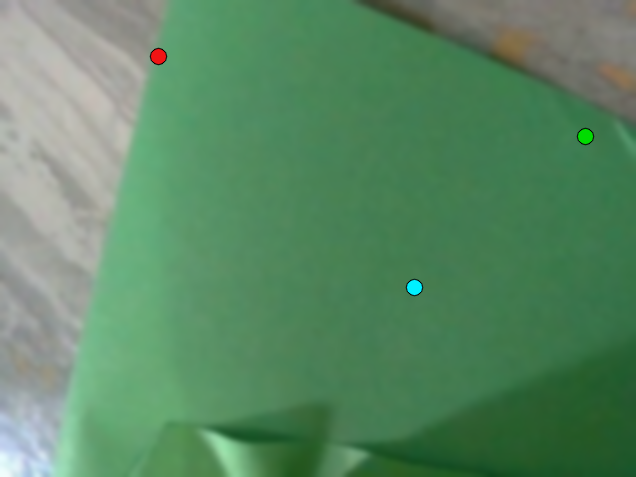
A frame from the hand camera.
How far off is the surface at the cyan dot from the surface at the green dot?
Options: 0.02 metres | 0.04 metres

0.02 metres

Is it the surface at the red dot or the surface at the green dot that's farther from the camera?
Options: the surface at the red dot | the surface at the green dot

the surface at the red dot

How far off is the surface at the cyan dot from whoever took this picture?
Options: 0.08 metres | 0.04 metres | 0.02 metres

0.08 metres

